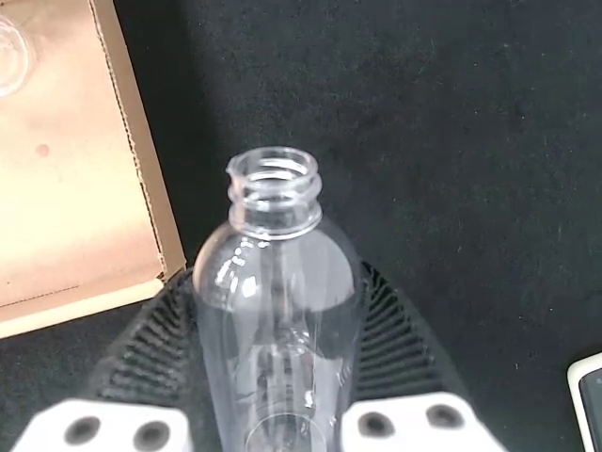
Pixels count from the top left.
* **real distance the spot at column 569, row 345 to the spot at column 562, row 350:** 0.5cm
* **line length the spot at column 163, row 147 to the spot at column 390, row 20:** 13.1cm
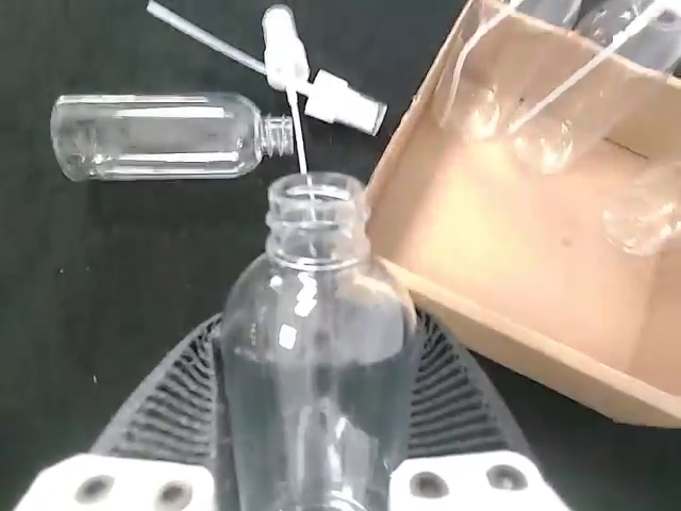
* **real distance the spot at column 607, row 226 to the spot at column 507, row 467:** 20.5cm
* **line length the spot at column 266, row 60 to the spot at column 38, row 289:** 16.8cm
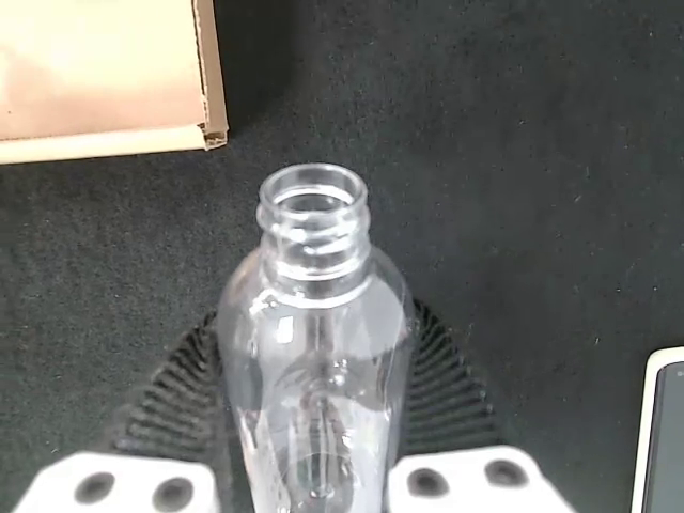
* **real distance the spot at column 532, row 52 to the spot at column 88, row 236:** 20.2cm
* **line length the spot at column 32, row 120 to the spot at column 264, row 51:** 9.6cm
